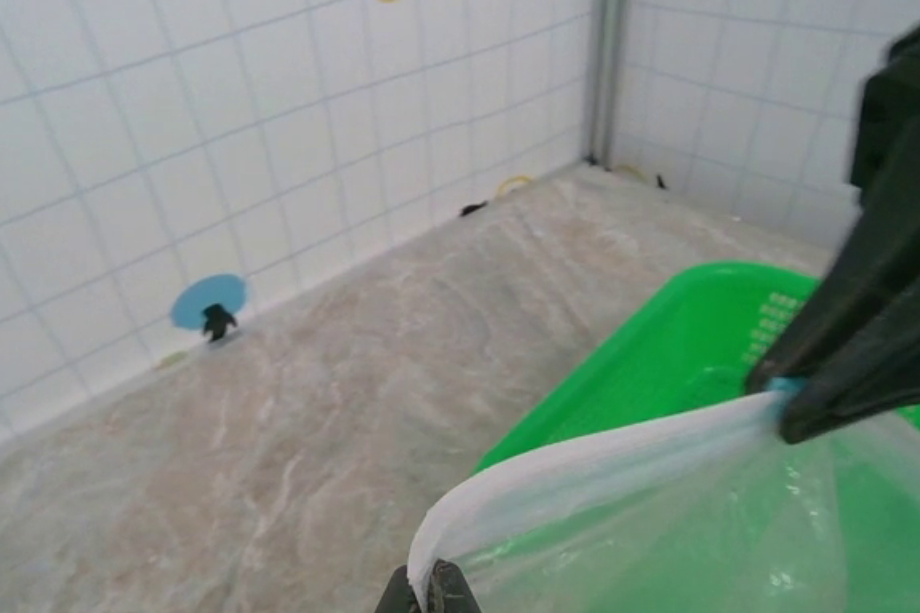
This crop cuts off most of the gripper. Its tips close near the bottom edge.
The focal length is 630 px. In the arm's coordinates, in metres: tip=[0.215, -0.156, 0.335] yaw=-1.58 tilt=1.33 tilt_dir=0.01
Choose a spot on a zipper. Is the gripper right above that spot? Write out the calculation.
Zipper: pixel (613, 458)
Going straight down, the gripper lands: below the picture
Error right in the picture: about 0.036 m
Error up in the picture: about 0.031 m
Picture right, in the arm's axes = (cos(yaw), sin(yaw)) = (cos(-1.58), sin(-1.58)) = (-0.009, -1.000)
Picture up, in the arm's axes = (-sin(yaw), cos(yaw)) = (1.000, -0.009)
Move = error right * picture right + error up * picture up = 0.036 * (-0.009, -1.000) + 0.031 * (1.000, -0.009) = (0.031, -0.036) m
Goal = tip + move = (0.215, -0.156) + (0.031, -0.036) = (0.246, -0.192) m
Length of the move = sqrt(0.031^2 + (-0.036)^2) = 0.048 m
Lined up (within 0.02 m)? 0.048 >= 0.02, so no
